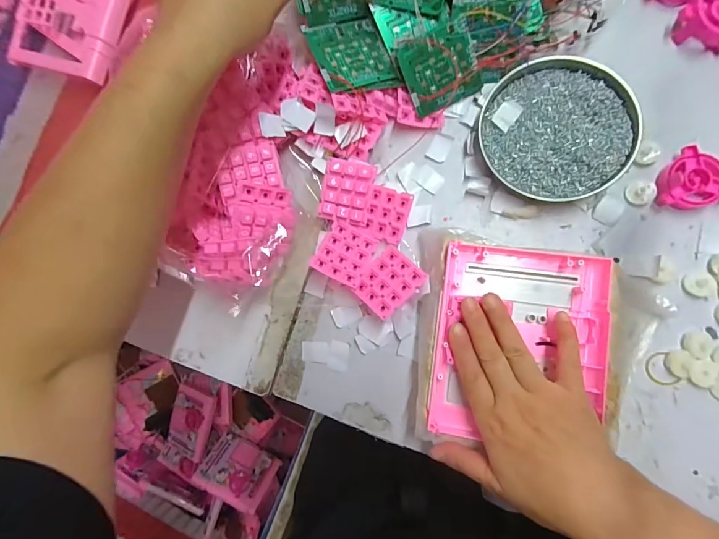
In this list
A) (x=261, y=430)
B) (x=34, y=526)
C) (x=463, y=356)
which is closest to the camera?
(x=34, y=526)

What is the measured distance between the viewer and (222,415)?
0.934m

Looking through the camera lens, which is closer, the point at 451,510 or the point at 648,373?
the point at 648,373

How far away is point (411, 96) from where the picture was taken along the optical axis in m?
0.360

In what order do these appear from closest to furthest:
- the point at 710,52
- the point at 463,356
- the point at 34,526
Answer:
the point at 34,526 → the point at 463,356 → the point at 710,52

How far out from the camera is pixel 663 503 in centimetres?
22.7

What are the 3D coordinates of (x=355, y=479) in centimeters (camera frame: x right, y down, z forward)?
(-0.5, 22.5, 38.9)

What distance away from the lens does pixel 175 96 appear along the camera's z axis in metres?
0.217

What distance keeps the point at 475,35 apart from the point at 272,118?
210mm

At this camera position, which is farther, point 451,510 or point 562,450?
point 451,510

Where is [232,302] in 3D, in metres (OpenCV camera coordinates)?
(-0.115, 0.030, 0.329)

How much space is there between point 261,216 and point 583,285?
286mm

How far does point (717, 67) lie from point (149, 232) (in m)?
0.517

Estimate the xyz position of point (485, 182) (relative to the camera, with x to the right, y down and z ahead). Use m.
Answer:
(0.124, -0.086, 0.360)

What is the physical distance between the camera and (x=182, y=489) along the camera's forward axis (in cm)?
91.0

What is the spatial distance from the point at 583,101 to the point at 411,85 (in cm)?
16.2

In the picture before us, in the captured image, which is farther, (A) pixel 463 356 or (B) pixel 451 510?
(B) pixel 451 510

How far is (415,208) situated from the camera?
0.370 metres

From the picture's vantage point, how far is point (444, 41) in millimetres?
346

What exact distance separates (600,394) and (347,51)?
0.374 metres

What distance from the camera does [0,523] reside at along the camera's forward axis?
0.164 m

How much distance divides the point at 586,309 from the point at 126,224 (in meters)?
0.351

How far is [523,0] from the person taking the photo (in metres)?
0.335
